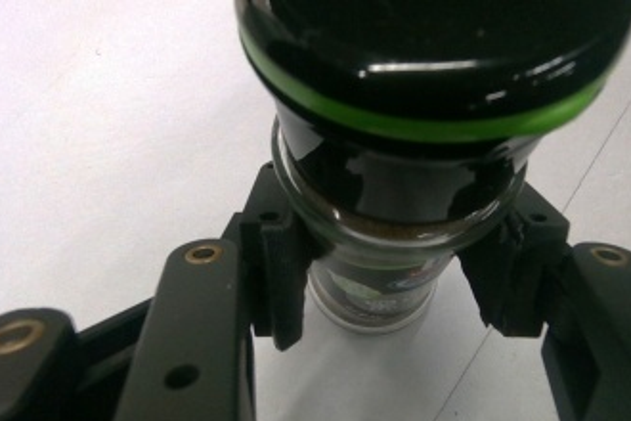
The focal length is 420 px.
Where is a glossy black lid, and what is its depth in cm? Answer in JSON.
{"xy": [473, 71], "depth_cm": 3.3}
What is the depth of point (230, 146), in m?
0.160
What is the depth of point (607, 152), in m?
0.163
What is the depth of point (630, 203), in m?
0.154
